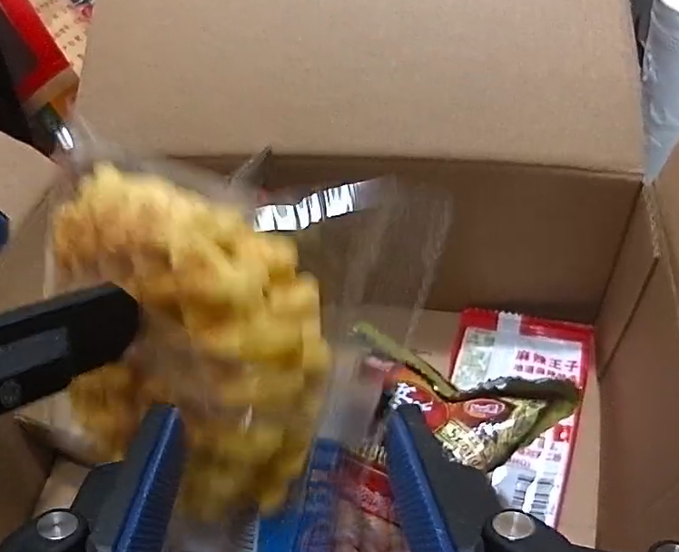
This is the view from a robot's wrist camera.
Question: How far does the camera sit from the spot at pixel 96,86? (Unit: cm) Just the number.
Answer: 21.7

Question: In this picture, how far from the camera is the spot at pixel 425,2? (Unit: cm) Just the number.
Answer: 18.3

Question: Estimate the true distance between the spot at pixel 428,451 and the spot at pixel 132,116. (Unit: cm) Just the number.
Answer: 18.0

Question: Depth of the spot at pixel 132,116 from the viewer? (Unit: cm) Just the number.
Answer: 21.1

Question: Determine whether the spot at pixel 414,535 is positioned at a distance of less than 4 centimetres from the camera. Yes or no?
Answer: No

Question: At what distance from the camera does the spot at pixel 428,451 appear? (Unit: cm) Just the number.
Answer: 9.9

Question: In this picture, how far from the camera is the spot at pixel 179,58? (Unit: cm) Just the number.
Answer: 20.7

